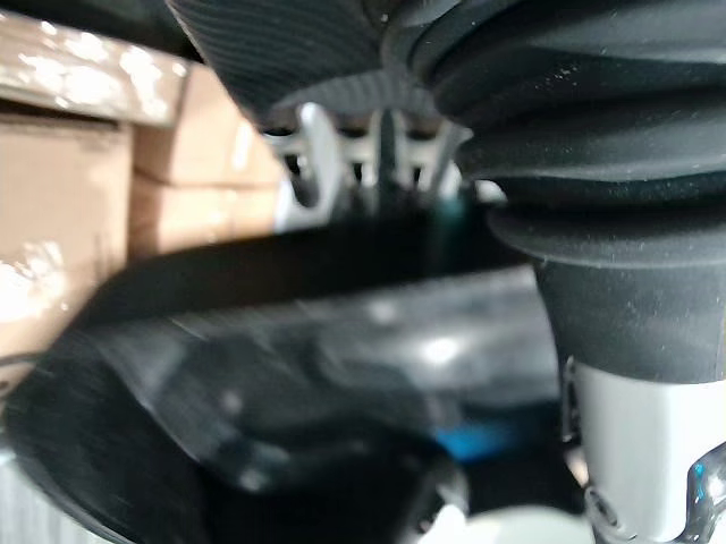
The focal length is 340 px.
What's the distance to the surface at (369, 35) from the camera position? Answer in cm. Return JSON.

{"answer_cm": 6.9}

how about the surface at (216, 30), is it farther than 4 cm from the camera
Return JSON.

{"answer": true}

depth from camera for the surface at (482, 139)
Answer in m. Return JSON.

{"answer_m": 0.067}

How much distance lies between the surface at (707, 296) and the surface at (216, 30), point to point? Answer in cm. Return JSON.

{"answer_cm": 11.7}

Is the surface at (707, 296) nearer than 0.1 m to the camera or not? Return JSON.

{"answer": true}

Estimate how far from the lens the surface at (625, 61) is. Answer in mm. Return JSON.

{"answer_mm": 47}

